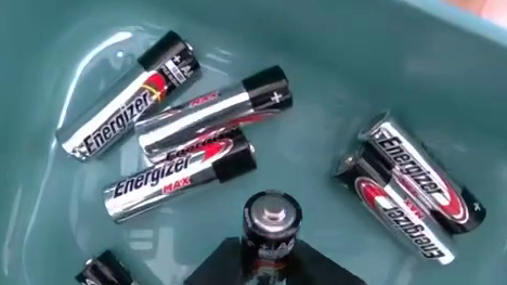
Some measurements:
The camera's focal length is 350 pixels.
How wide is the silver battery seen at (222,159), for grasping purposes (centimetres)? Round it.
1 cm.
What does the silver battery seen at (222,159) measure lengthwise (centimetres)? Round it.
5 cm.
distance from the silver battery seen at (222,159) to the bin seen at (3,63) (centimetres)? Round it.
7 cm.
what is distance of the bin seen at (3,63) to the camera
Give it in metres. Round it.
0.10 m.
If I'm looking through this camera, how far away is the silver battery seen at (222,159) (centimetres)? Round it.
11 cm.
